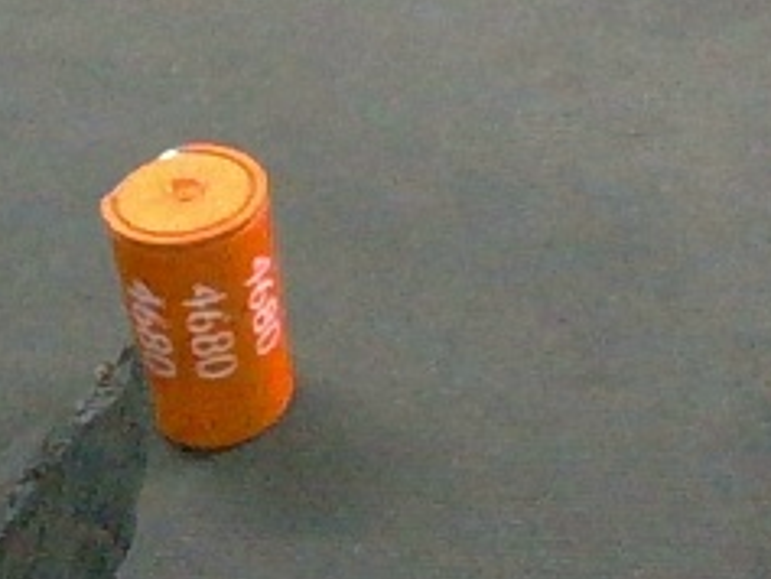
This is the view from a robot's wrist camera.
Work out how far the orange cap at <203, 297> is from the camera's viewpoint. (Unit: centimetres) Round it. Roughly 35 cm.
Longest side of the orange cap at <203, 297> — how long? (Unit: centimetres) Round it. Roughly 9 cm.
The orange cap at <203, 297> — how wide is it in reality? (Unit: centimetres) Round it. Roughly 4 cm.
